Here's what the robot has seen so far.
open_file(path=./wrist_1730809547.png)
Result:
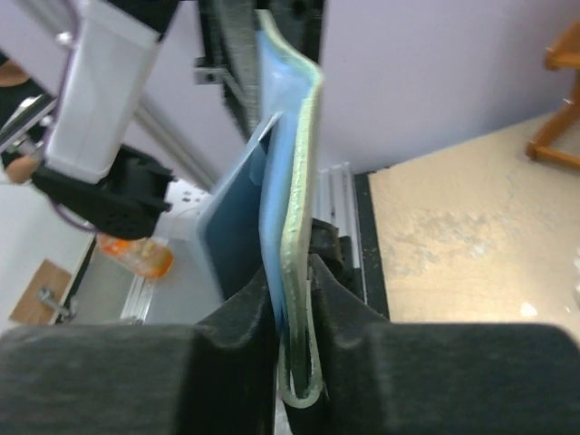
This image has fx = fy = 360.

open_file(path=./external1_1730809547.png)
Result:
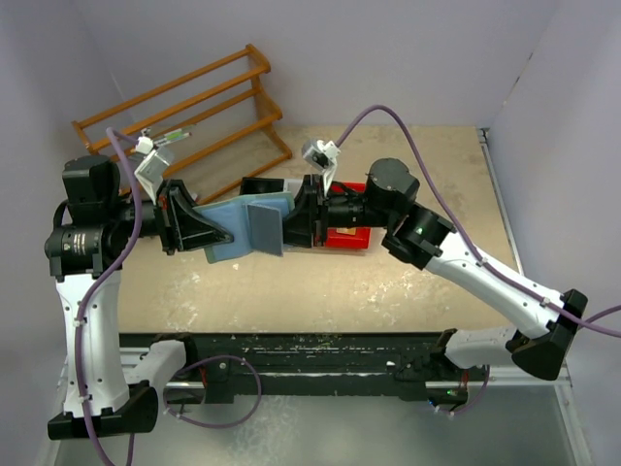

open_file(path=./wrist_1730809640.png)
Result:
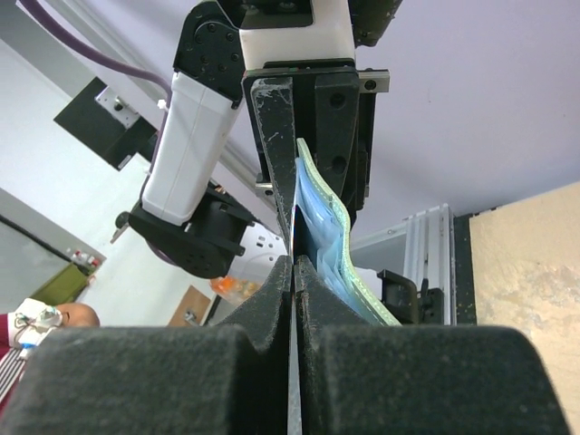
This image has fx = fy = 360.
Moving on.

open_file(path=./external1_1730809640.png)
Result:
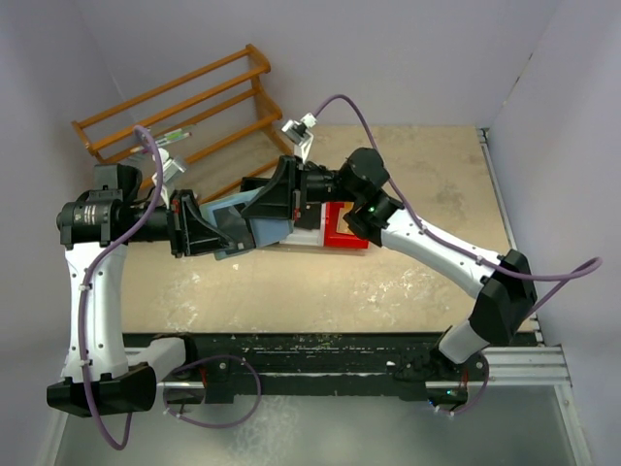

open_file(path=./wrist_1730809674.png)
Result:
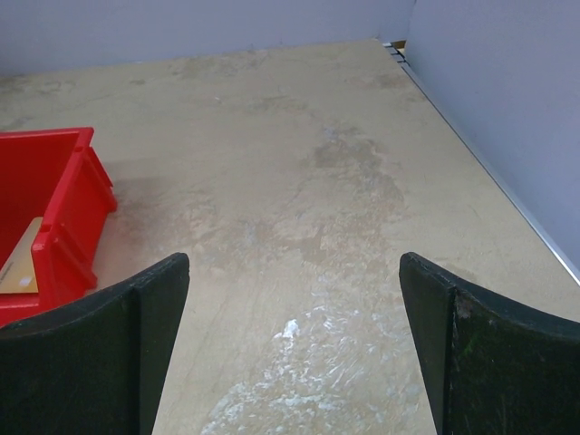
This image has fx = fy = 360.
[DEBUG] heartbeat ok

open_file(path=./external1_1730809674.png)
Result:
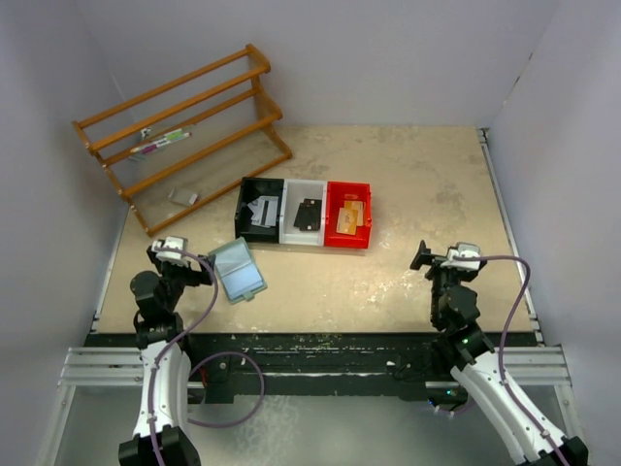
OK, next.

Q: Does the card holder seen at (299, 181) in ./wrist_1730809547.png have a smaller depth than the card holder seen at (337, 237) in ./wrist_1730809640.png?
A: Yes.
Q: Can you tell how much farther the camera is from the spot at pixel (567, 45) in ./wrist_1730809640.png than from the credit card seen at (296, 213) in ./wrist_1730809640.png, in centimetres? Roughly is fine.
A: Roughly 30 centimetres.
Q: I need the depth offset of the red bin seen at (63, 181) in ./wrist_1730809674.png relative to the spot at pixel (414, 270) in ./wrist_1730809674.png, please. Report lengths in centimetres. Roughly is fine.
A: Roughly 15 centimetres.
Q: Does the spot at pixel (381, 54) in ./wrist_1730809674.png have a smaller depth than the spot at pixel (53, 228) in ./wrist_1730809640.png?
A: Yes.
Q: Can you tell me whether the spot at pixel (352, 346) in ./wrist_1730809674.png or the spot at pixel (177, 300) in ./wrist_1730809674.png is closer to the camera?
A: The spot at pixel (177, 300) in ./wrist_1730809674.png.
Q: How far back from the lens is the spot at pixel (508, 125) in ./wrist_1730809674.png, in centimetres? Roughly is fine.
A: Roughly 41 centimetres.
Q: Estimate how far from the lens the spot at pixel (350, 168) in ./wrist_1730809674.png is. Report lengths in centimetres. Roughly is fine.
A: Roughly 40 centimetres.
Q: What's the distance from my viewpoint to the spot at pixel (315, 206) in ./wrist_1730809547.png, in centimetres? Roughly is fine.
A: Roughly 75 centimetres.
